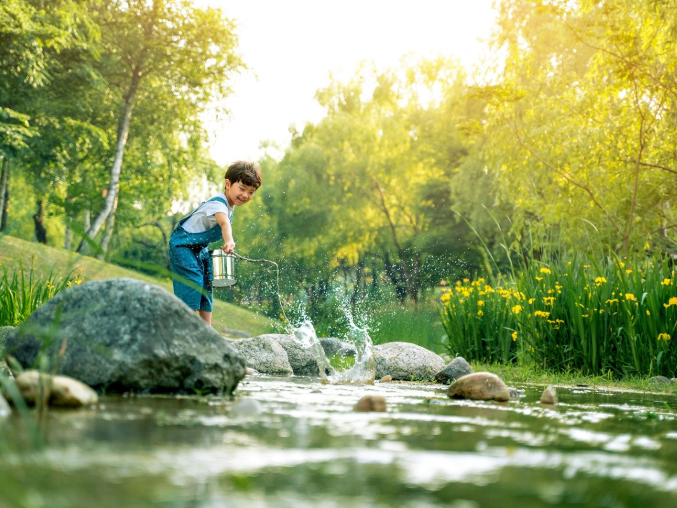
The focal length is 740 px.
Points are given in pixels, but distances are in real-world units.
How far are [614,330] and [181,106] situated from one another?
84.3ft

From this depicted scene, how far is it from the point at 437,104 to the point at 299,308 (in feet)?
43.3

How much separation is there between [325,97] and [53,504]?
132 feet

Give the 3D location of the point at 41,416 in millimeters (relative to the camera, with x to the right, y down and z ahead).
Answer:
(-1075, 587, 2681)

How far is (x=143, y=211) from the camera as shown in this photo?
4107cm

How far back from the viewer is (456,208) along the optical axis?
95.7 ft

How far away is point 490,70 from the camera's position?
1440 centimetres

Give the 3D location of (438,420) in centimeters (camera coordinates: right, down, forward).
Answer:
(44, 73, 321)

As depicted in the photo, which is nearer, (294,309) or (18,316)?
(18,316)

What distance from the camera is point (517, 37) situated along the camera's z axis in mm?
18776

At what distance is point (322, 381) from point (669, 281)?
12.1 feet

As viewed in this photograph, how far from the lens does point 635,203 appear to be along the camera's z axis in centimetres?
1174

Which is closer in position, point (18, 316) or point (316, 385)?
point (316, 385)

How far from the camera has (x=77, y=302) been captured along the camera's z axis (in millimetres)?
3756

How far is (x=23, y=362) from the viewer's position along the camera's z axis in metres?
3.77

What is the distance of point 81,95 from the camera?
28.8 m

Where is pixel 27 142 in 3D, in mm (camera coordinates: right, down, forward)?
(-11378, -4088, 27041)

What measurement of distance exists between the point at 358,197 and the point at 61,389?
34528 millimetres

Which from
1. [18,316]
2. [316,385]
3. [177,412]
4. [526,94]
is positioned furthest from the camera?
[526,94]

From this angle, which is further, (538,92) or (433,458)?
(538,92)

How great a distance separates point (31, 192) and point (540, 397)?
126ft

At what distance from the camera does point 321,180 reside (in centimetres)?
3720

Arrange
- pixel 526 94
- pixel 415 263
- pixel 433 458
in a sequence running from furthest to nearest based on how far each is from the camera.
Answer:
1. pixel 415 263
2. pixel 526 94
3. pixel 433 458
